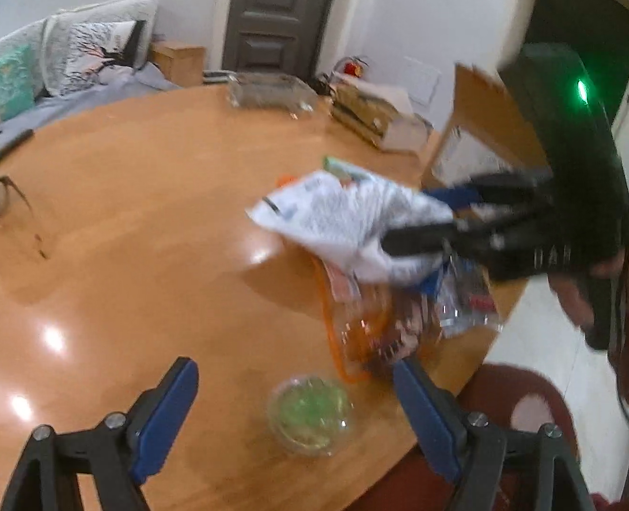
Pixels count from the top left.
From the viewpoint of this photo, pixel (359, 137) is 18 inches away.
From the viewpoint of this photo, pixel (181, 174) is 11 inches away.
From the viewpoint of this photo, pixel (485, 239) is 4 inches away.
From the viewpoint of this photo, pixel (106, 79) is 36 inches away.
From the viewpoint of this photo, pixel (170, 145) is 13 inches away.
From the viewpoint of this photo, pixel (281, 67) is 79 inches away.
